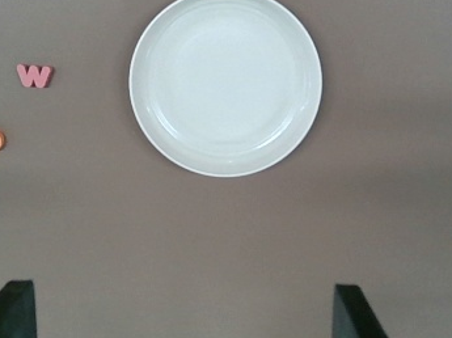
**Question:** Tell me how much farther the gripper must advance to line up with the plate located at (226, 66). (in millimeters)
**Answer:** 385

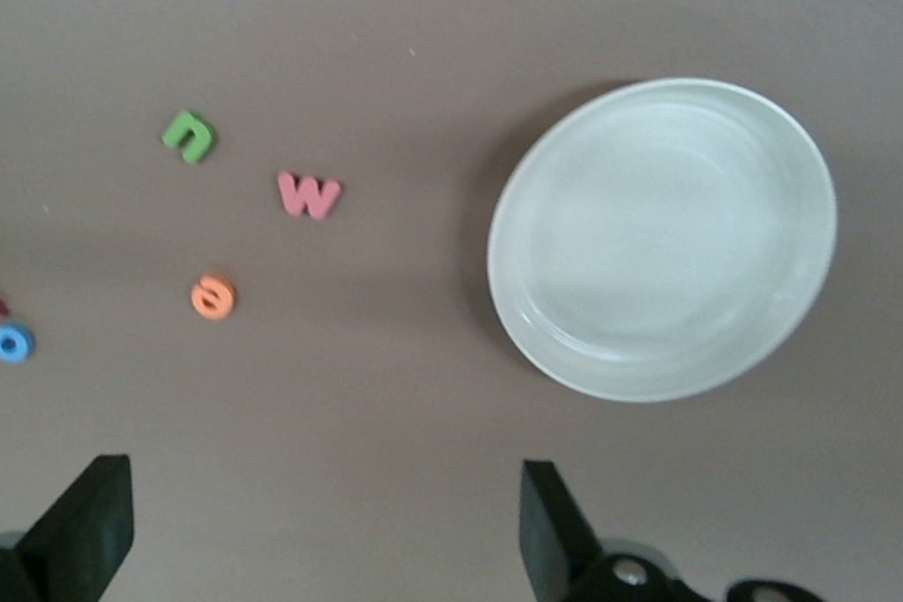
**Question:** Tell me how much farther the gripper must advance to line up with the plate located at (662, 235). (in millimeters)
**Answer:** 238

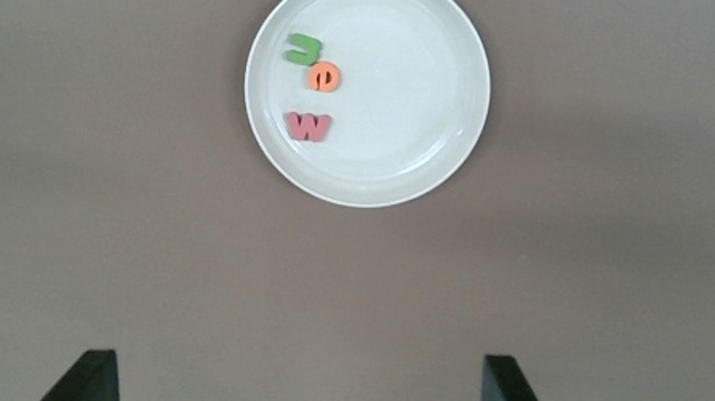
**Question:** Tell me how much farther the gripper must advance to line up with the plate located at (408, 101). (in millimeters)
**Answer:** 368

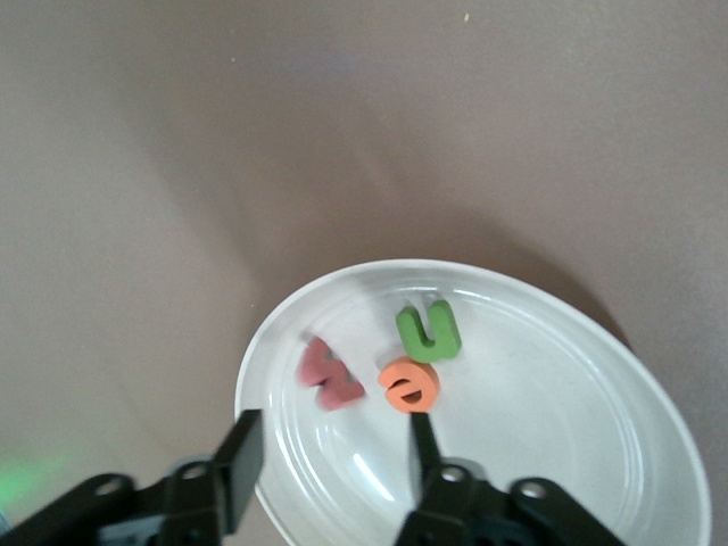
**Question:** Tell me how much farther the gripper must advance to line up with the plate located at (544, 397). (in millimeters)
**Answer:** 15

